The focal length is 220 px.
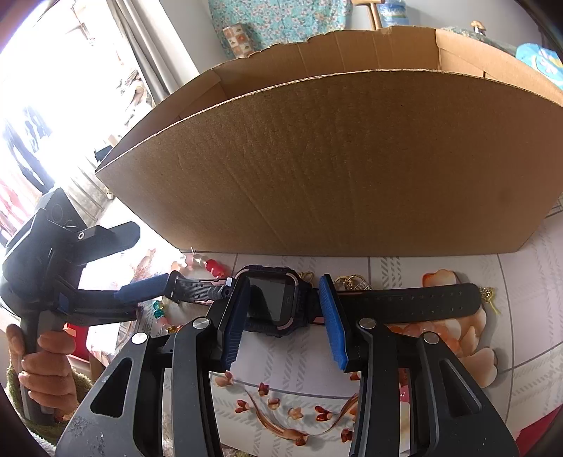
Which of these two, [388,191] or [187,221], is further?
[187,221]

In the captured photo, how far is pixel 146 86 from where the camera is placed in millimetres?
1183

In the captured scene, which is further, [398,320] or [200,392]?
[398,320]

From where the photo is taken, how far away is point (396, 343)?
0.065m

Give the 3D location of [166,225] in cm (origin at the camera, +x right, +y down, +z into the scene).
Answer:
(-10.4, -0.5, 16.8)

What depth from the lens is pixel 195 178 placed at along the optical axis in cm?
11.1

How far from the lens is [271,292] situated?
0.134 metres

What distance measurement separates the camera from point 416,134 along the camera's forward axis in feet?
0.209

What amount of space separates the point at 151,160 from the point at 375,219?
13.2cm

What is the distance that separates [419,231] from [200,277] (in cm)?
17.7

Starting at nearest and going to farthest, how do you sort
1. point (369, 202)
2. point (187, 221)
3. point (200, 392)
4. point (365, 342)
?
point (200, 392) → point (365, 342) → point (369, 202) → point (187, 221)

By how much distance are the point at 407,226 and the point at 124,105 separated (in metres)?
2.272

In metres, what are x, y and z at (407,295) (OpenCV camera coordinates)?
(0.076, 0.040, 0.118)

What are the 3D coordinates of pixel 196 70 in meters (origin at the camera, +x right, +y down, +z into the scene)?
(-0.706, -1.254, 1.231)

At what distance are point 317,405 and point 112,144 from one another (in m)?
1.836

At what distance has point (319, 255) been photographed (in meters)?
0.158

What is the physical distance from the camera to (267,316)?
0.128m

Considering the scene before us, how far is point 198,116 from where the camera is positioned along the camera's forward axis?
0.250 ft

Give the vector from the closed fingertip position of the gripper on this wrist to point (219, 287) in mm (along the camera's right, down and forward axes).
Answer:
(-52, 5, 22)

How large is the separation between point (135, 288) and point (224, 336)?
0.135 m

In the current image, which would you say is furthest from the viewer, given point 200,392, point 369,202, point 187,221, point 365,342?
point 187,221

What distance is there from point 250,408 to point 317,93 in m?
0.173

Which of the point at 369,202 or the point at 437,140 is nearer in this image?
the point at 437,140

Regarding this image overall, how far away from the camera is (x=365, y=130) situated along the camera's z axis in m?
0.069

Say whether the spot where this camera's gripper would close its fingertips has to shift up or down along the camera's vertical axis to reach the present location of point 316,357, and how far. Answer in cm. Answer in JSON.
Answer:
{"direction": "down", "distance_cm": 4.2}

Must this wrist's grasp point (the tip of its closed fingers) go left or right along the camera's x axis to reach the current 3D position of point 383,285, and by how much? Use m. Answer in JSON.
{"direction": "right", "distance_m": 0.063}

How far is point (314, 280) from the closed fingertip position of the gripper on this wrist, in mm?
28
